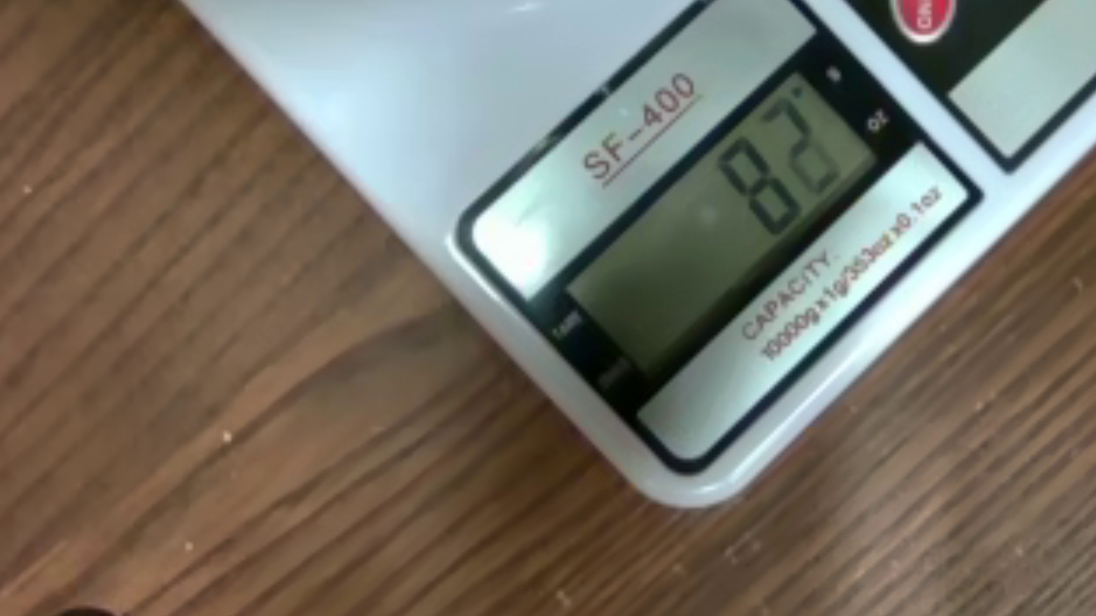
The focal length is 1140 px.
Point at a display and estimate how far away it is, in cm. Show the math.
Pixel: (782, 166)
Edge pixels: (609, 334), (836, 115)
Size in the image = √((836 - 609)² + (334 - 115)²) = 315 px
Physical size ≈ 5.1 cm
Depth = focal length × physical size / size in the image = 1140 × 5.1 / 315 = 18.5 cm
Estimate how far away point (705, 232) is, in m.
0.181
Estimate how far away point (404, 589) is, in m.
0.192
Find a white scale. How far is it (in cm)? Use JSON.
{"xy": [705, 68], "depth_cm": 18.3}
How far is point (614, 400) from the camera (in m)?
0.179
